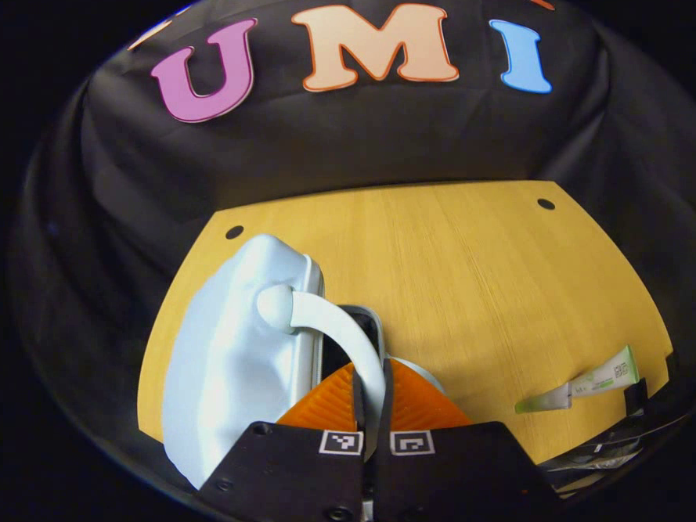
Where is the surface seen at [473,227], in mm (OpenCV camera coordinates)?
(272, -86, 495)

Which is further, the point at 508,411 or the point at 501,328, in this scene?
the point at 501,328

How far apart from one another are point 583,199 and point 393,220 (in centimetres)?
73.6

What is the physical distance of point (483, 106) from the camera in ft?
1.388

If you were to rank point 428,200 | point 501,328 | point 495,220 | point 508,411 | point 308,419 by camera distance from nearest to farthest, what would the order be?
point 308,419 → point 508,411 → point 501,328 → point 495,220 → point 428,200

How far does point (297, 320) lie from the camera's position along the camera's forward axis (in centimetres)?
14.2

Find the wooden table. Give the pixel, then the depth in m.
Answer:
[473,289], 0.389 m

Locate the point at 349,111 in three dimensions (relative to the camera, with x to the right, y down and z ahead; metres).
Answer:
(-0.008, -0.379, 0.469)

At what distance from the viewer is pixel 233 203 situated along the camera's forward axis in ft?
2.282

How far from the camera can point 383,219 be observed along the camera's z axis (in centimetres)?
56.2

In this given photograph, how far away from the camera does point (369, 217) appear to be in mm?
574

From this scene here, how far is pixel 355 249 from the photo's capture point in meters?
0.510

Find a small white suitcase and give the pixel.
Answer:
(230, 368)

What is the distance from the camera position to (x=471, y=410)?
0.249m

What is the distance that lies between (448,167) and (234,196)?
615 mm

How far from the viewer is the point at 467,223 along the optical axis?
508mm

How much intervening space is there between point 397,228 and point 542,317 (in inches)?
14.12

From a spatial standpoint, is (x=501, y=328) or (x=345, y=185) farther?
(x=345, y=185)

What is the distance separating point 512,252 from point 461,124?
1.204 feet
